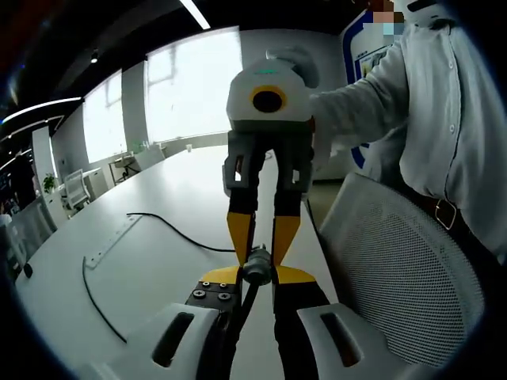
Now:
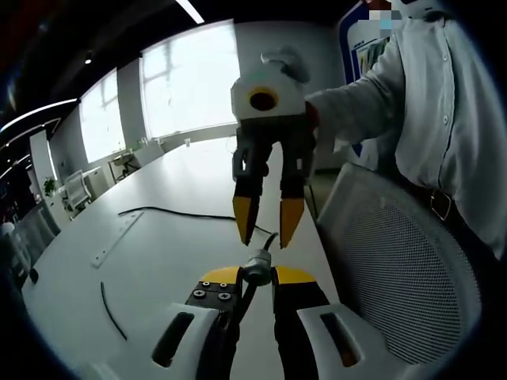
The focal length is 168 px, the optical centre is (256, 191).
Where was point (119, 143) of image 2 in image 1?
[120, 145]
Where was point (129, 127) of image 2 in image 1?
[131, 130]
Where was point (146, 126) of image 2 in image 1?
[149, 129]
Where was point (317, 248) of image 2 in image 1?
[318, 258]
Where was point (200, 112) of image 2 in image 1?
[203, 119]
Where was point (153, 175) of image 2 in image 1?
[152, 180]
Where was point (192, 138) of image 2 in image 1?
[194, 144]
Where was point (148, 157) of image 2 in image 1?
[149, 161]
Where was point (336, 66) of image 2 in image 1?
[338, 76]
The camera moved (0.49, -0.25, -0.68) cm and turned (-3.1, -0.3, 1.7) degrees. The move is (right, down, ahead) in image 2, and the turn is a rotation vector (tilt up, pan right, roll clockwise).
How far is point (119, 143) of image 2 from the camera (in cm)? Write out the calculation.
In image 1: (120, 145)
Lens distortion: too large to triangulate
Depth ≈ 252.9 cm
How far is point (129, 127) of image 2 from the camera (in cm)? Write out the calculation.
In image 1: (131, 130)
Lens distortion: too large to triangulate
Depth ≈ 233.1 cm
